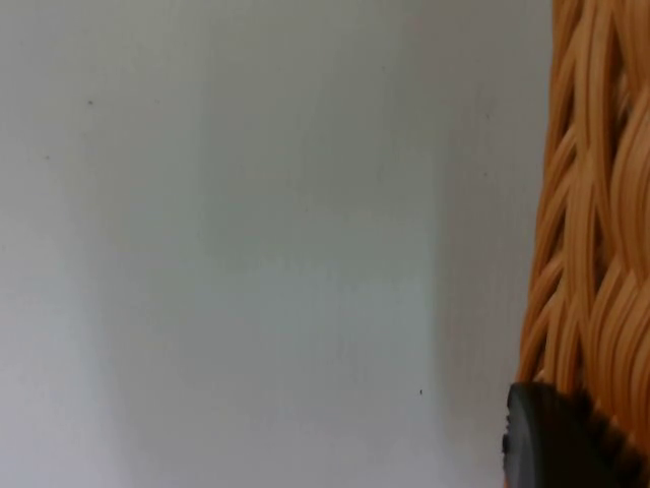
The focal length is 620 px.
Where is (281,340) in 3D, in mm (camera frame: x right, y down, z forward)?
(-17, 31, 231)

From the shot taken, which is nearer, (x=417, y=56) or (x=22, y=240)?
(x=22, y=240)

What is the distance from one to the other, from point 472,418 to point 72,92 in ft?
0.67

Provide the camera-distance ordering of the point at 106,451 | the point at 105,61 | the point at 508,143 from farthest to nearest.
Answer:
the point at 508,143 > the point at 106,451 > the point at 105,61

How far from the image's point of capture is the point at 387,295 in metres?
0.24

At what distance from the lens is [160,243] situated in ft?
0.68

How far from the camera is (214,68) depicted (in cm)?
20.2

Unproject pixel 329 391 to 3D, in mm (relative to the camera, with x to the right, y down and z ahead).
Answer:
(0, 53, 243)

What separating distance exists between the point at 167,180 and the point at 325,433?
0.12 metres

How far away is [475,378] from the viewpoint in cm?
27.0

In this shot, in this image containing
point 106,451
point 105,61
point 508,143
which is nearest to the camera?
point 105,61

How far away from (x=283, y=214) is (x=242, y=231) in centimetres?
1.6

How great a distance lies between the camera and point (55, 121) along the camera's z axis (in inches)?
7.39

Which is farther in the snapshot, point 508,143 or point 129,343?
point 508,143

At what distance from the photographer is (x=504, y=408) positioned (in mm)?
280

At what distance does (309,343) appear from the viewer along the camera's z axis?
0.773 ft

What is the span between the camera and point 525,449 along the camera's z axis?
0.321 ft

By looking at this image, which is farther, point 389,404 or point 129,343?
point 389,404

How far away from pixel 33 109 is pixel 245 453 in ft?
0.46

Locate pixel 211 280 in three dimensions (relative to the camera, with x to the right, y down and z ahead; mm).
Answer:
(-41, 9, 216)

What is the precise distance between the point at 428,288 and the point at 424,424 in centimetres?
6.0

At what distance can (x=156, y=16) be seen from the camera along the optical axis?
0.19m

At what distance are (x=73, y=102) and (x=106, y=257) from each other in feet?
0.16
